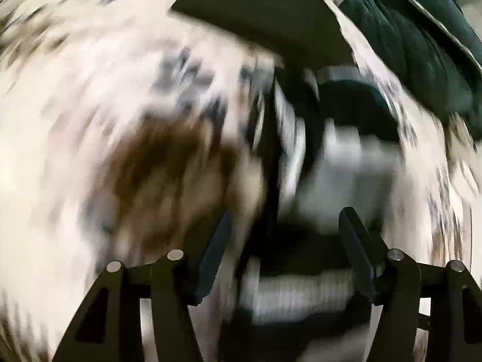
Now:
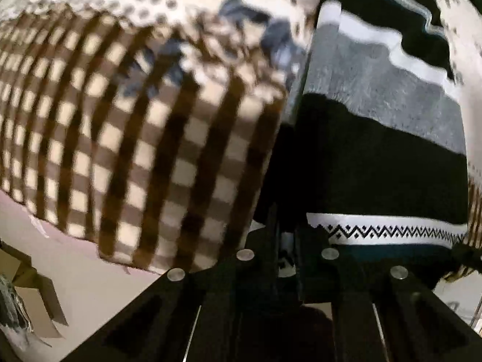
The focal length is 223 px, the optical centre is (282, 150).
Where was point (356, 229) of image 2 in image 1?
out of view
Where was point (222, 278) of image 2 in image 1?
on the gripper
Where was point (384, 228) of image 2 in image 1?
out of view
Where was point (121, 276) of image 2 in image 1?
out of view
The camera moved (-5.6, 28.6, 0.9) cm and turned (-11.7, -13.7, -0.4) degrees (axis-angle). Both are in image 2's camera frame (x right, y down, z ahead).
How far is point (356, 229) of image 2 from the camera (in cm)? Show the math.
Match in image 1: out of view, so can't triangulate
Estimated depth ≈ 14.1 cm
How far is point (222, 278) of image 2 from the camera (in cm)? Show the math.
Match in image 1: it moves with the camera, so can't triangulate
Estimated depth ≈ 6.6 cm
